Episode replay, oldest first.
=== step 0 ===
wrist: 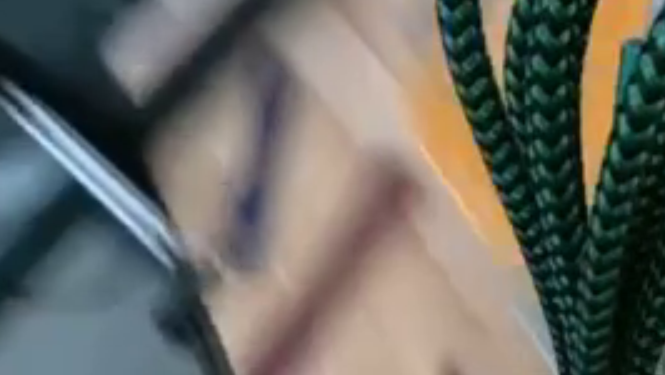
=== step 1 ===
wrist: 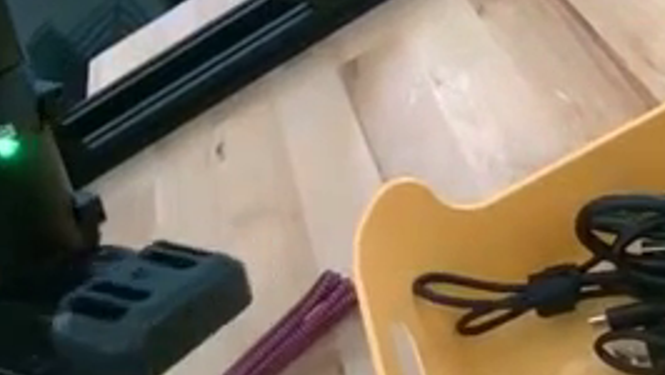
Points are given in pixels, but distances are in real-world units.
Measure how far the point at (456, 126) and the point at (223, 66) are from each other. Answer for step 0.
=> About 32.7 cm.
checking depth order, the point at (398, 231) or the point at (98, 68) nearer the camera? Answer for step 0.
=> It looks like the point at (398, 231) is nearer.
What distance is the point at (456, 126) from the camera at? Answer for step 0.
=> Close to 40.7 cm.
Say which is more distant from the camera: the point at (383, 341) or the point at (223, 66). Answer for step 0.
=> My answer is the point at (223, 66).
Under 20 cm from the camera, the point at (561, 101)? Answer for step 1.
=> no
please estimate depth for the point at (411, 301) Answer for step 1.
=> It's about 28.9 cm away.
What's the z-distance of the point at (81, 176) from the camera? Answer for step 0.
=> Maybe 64.6 cm.
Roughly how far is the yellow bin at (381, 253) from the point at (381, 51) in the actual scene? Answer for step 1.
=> Around 26.1 cm.
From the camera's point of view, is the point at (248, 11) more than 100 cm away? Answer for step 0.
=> no
